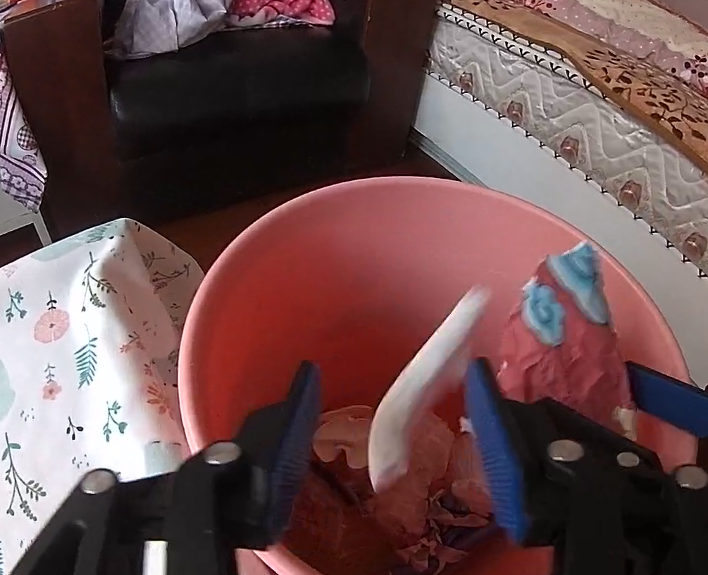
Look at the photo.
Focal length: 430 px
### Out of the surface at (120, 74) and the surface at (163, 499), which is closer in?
the surface at (163, 499)

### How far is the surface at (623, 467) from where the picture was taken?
0.071 m

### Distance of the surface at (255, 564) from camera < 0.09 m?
no

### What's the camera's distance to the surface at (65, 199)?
0.717 m

